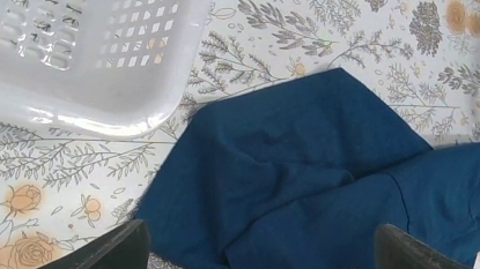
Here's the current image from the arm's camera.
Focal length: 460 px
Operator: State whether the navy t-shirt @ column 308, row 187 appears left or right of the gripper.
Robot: right
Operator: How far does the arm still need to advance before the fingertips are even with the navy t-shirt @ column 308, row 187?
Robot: ~0.177 m
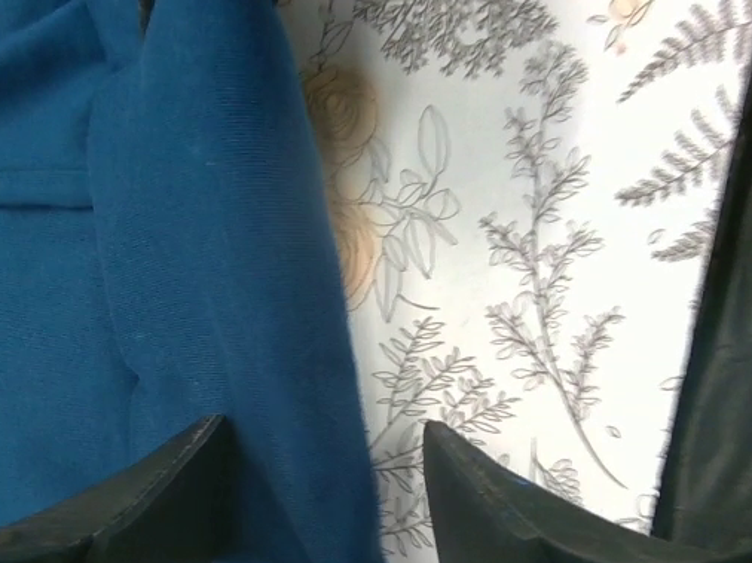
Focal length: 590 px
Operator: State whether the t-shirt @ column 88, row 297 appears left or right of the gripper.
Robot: left
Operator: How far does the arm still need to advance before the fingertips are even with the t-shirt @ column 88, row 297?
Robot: ~0.039 m
